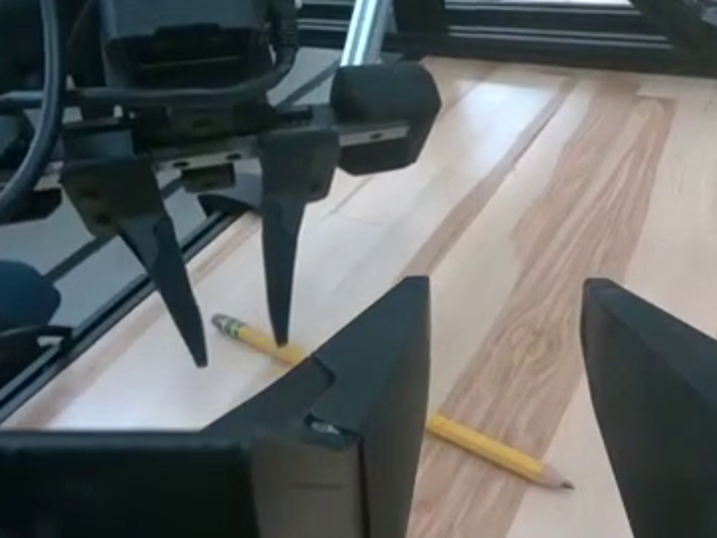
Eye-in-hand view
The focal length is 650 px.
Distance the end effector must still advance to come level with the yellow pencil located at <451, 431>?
Still 10.2 cm.

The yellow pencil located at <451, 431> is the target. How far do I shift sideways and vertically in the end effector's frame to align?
Shift 0.9 cm to the left and 11.6 cm down.

